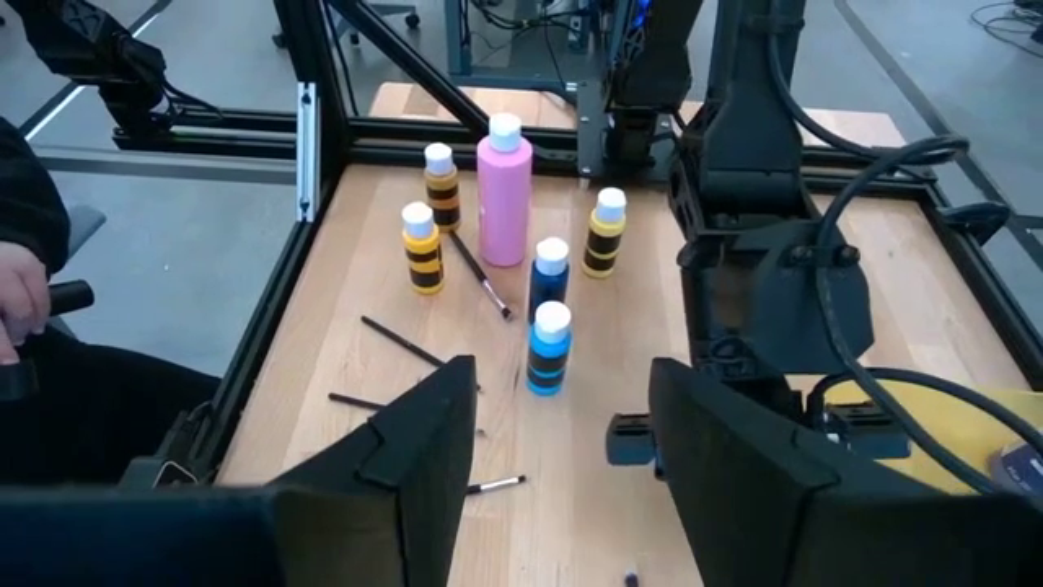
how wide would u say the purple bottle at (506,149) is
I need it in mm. I'd say 48 mm.
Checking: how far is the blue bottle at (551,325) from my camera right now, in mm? 402 mm from the camera.
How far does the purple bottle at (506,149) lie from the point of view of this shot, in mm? Maybe 460 mm.
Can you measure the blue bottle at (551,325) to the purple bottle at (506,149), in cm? The distance is about 16.4 cm.
